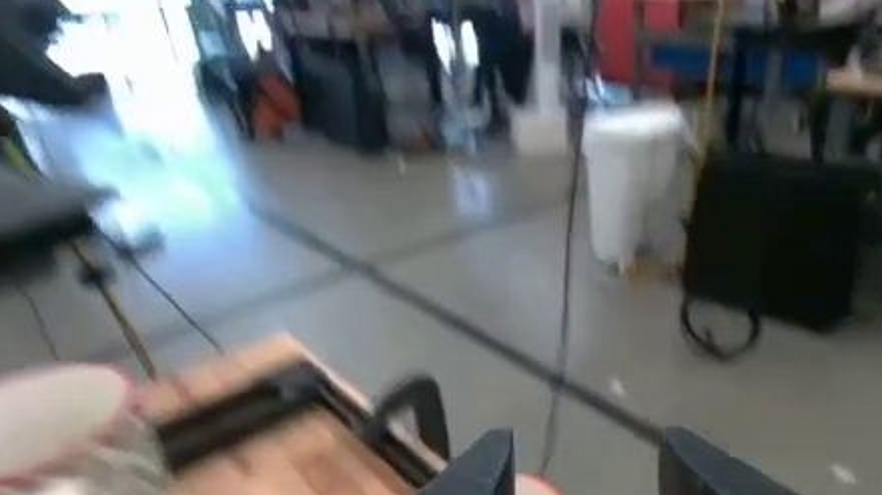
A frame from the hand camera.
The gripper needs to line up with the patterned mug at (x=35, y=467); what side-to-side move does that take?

Compared with the fingertips, the patterned mug at (x=35, y=467) sits off to the side by 8.1 inches to the left.

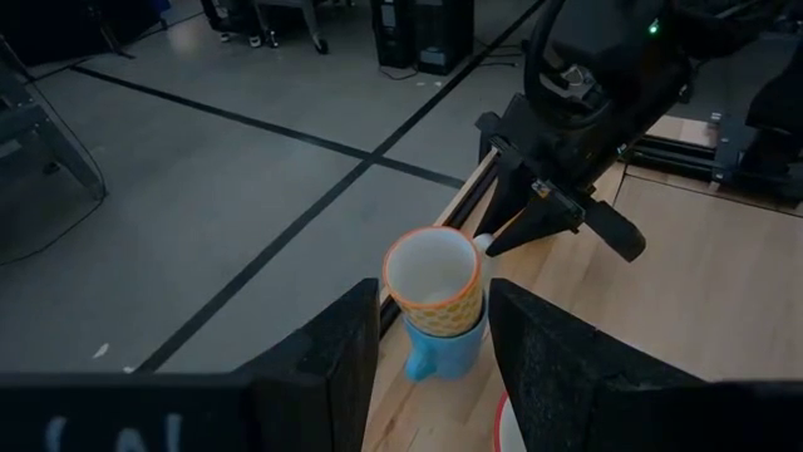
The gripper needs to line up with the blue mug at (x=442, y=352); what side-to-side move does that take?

Compared with the fingertips, the blue mug at (x=442, y=352) sits off to the side by 1.0 inches to the right.

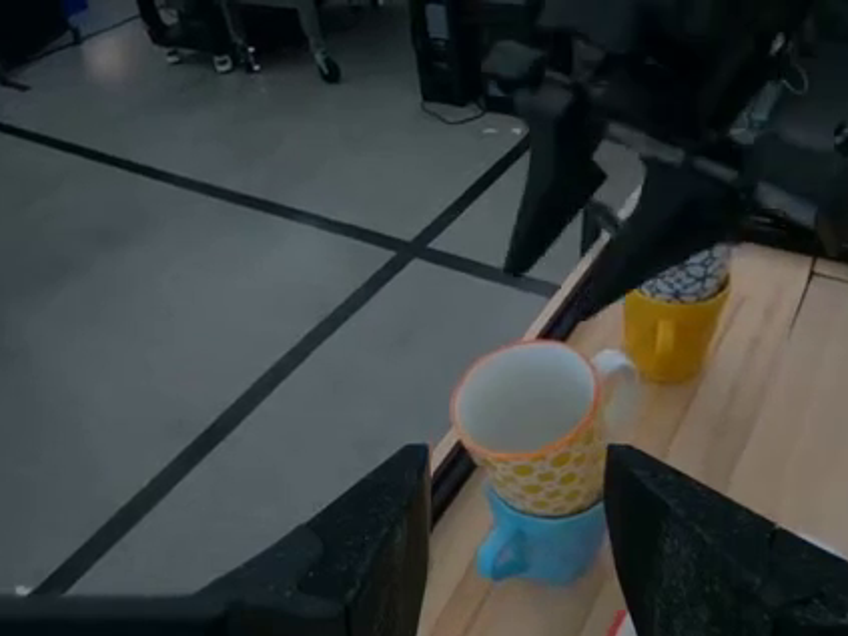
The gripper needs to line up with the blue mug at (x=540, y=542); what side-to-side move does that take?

Compared with the fingertips, the blue mug at (x=540, y=542) sits off to the side by 1.3 inches to the right.

